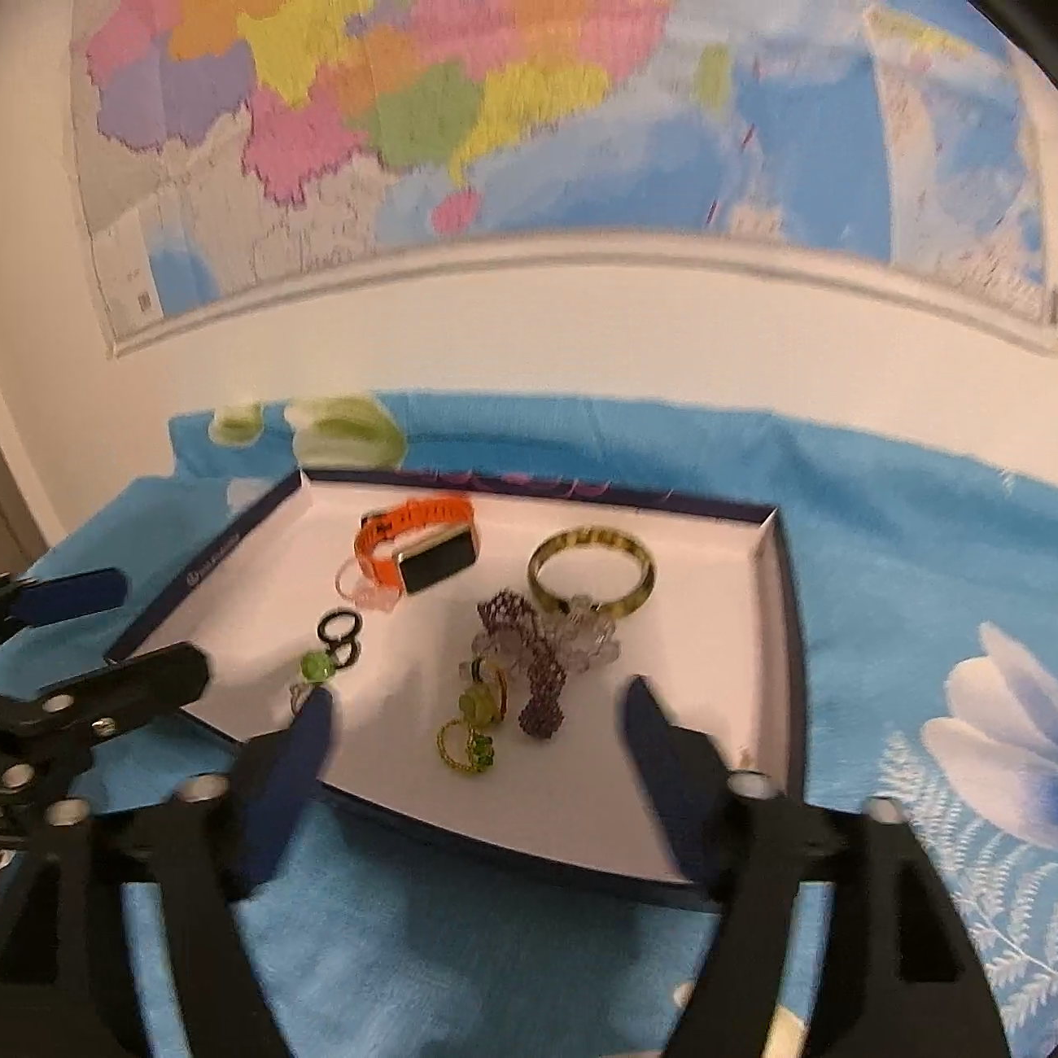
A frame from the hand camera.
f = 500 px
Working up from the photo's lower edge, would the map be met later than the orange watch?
yes
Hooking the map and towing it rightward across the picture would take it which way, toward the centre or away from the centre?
toward the centre
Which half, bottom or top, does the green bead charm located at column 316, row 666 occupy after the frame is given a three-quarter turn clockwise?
bottom
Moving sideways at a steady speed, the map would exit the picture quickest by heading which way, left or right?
left
